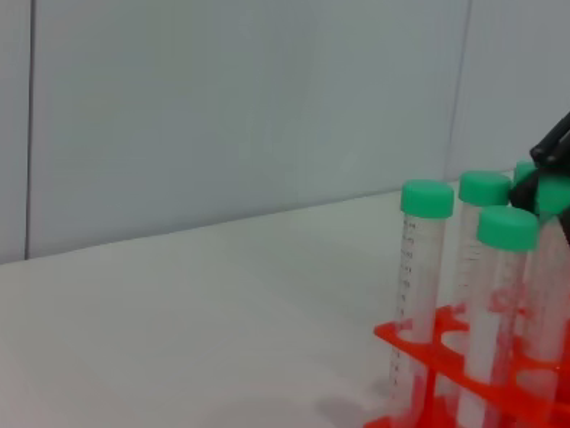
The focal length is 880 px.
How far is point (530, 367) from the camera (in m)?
0.35
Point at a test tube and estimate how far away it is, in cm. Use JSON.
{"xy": [507, 233], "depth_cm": 32.4}
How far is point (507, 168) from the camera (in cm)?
81.5
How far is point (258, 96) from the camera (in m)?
0.63
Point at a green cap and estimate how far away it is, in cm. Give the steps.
Position in the image: (427, 200)
Endpoints: (401, 196), (453, 202)
Span in the image = sqrt((453 - 401)^2 + (202 - 196)^2) = 52 px
Actual span ≈ 2.0 cm
Distance from the camera = focal length * actual span / span in the image = 880 * 2.0 / 52 = 33.8 cm
